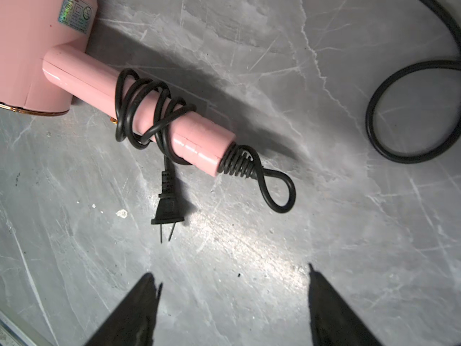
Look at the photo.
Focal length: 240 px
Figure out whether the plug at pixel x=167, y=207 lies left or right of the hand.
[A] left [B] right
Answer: A
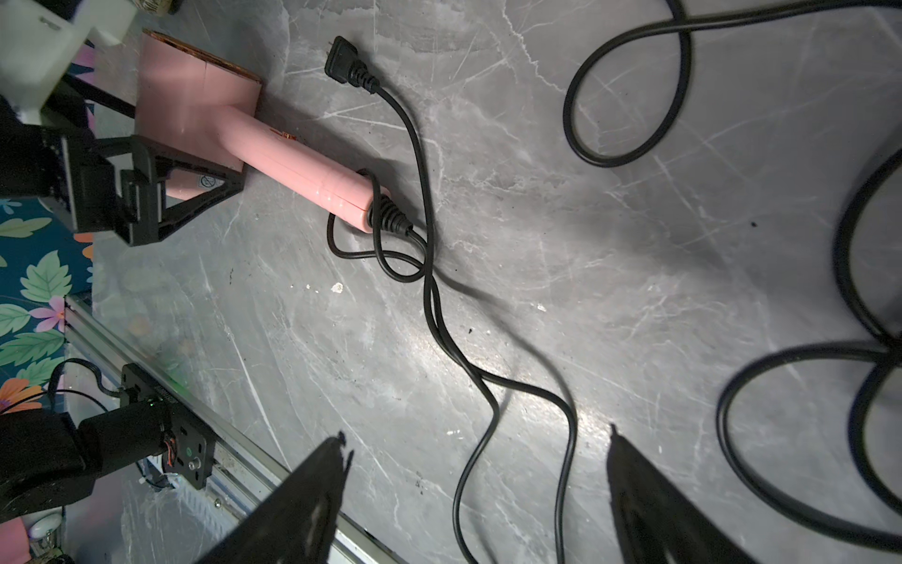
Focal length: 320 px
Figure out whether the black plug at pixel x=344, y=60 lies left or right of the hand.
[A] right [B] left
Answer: B
